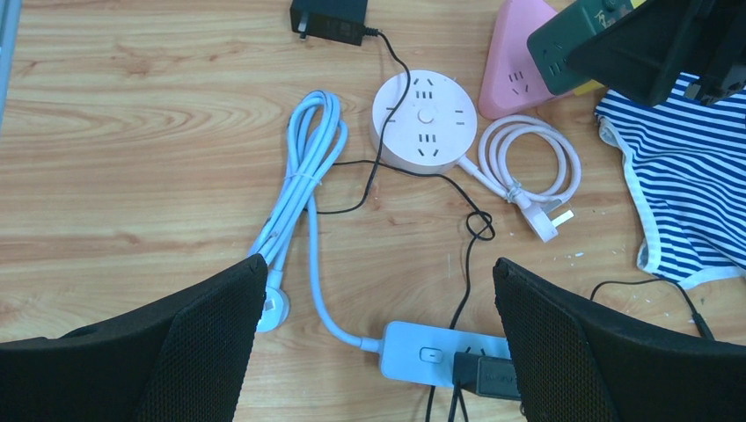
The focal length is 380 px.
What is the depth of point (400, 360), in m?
0.293
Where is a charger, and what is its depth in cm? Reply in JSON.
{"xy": [330, 19], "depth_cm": 37.2}
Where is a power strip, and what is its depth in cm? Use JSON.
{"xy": [420, 347], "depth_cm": 29.8}
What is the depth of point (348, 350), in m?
0.318
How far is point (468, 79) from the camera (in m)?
0.406
